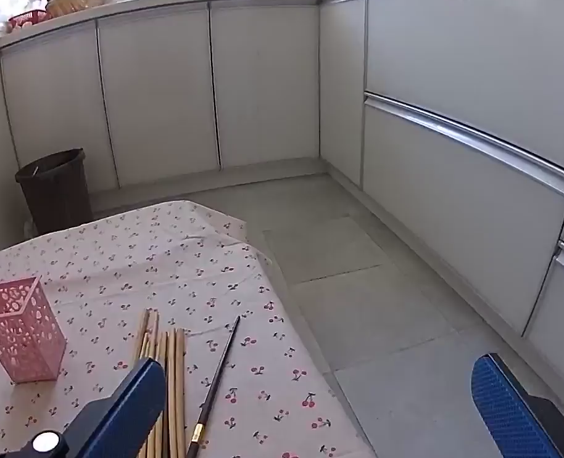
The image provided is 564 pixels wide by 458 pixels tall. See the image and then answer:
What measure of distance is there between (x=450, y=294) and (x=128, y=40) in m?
1.28

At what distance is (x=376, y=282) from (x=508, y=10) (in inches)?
27.05

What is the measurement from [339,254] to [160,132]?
2.589 ft

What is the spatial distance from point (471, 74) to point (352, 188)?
2.516 ft

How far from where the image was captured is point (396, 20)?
0.81 meters

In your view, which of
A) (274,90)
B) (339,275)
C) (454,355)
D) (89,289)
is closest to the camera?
(89,289)

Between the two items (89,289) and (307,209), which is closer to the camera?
(89,289)

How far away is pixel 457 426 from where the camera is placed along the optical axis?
53.4 centimetres

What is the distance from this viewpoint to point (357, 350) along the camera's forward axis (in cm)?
72.4

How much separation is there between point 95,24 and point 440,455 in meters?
1.52

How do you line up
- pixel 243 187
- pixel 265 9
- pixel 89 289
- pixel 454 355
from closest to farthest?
pixel 89 289 < pixel 454 355 < pixel 265 9 < pixel 243 187

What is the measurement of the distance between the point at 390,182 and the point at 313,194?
0.44 meters

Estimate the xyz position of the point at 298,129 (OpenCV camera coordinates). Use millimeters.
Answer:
(62, -391, 1453)

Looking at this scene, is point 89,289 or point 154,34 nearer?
point 89,289

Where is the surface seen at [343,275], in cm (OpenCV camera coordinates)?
(15.5, 11.7, 95.1)

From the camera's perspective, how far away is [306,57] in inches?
52.01

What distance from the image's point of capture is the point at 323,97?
4.515ft

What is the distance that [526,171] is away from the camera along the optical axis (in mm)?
529

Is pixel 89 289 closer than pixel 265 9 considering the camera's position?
Yes

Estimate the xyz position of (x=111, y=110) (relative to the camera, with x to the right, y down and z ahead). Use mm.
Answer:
(-618, -430, 1225)

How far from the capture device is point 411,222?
0.94 meters

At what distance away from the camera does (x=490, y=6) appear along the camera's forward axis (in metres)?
0.51

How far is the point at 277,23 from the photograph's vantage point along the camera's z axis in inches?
48.80
